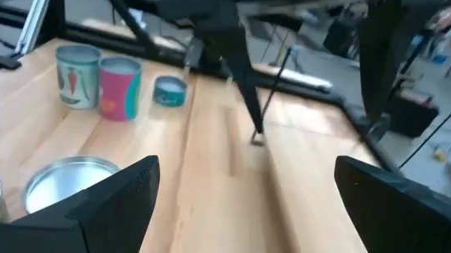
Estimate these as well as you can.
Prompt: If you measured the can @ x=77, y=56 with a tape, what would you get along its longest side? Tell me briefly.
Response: The longest side of the can @ x=77, y=56 is approximately 10 centimetres.

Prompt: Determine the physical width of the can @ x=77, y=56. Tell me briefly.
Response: In reality, the can @ x=77, y=56 is 6 centimetres wide.

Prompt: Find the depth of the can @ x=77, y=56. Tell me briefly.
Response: The range from the camera to the can @ x=77, y=56 is 40 centimetres.

